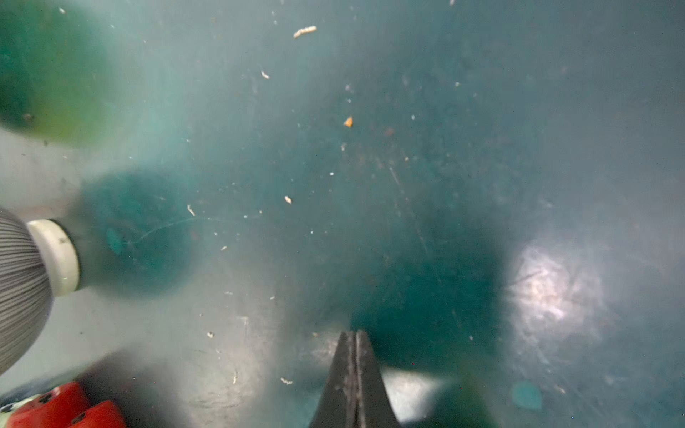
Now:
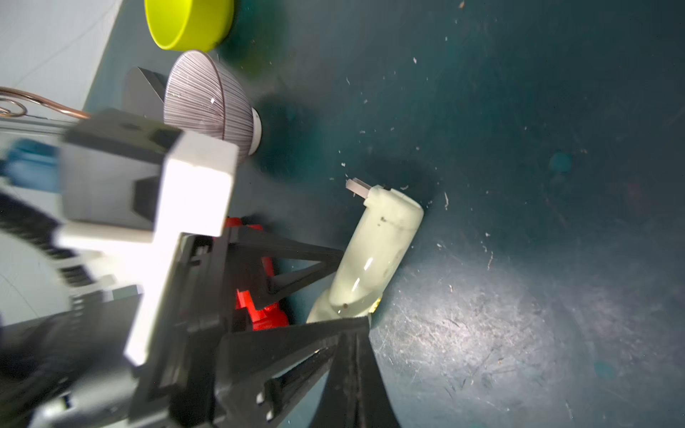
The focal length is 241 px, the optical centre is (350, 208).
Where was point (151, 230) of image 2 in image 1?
out of view
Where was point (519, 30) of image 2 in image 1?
[437, 182]
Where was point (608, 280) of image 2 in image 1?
out of view
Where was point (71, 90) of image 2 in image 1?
out of view
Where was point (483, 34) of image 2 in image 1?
[383, 177]
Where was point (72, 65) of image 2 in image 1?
out of view
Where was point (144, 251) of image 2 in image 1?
out of view
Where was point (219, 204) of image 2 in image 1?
moved
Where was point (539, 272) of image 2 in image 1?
out of view
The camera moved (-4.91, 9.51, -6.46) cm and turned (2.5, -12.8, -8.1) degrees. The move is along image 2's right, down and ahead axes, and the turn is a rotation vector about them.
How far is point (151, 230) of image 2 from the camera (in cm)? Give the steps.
In image 1: out of view, so can't triangulate
Depth ≈ 10.9 cm
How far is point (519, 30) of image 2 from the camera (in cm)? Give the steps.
In image 1: (437, 182)
Lens distortion: small, but non-square pixels can throw off triangulation
Depth ≈ 13.7 cm
